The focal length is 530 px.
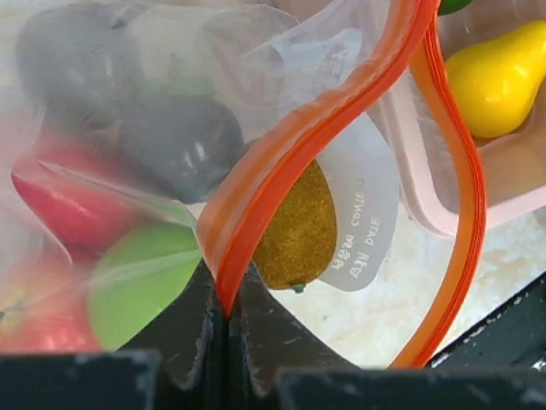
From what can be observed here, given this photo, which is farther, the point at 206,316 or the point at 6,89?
the point at 6,89

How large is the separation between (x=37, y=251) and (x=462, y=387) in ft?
1.001

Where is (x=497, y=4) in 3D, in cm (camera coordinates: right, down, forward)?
(17.3, -15.5, 42.3)

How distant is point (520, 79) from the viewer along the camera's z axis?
374mm

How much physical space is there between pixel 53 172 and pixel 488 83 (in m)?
0.289

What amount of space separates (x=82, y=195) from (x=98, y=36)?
11.3 cm

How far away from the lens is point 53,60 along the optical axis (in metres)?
0.317

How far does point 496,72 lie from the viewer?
37.3 centimetres

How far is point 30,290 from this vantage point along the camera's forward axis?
0.916 ft

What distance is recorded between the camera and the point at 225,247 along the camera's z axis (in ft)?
0.367

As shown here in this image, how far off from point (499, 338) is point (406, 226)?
0.142 metres

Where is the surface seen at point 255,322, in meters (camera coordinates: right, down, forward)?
(-0.003, 0.021, 0.095)

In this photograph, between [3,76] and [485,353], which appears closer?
[3,76]

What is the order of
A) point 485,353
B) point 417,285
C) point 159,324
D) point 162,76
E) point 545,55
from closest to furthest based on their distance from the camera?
point 159,324 < point 162,76 < point 545,55 < point 417,285 < point 485,353

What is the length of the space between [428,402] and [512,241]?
19.49 inches

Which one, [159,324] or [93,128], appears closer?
[159,324]

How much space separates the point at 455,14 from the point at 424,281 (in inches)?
8.55

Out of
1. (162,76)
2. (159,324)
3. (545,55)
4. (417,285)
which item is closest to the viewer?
(159,324)

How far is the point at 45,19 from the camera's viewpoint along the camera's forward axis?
0.315 meters

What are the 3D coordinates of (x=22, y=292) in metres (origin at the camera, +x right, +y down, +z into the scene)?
(-0.138, 0.048, 0.282)

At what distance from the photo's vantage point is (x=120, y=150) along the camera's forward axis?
30.9cm

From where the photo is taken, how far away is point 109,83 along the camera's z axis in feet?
1.065

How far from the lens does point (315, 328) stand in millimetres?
415
